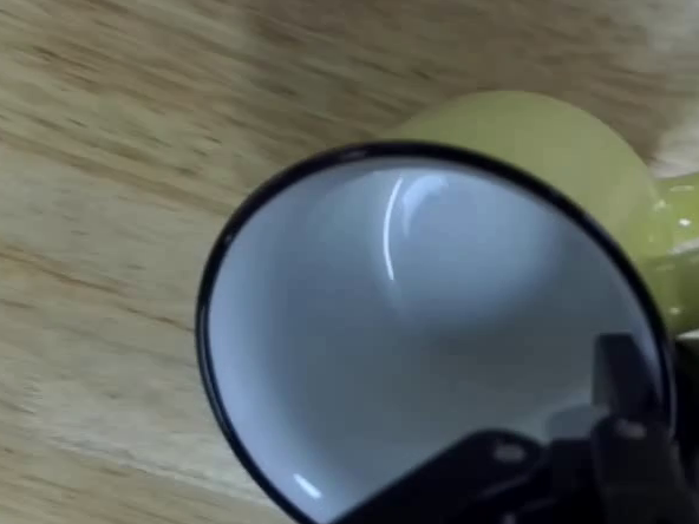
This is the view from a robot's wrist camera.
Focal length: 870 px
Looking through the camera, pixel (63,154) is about 26.3 cm away.
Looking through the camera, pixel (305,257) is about 21.6 cm away.
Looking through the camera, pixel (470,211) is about 23.7 cm away.
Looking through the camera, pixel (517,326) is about 23.1 cm away.
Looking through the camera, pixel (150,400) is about 28.7 cm away.
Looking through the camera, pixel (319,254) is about 22.3 cm away.
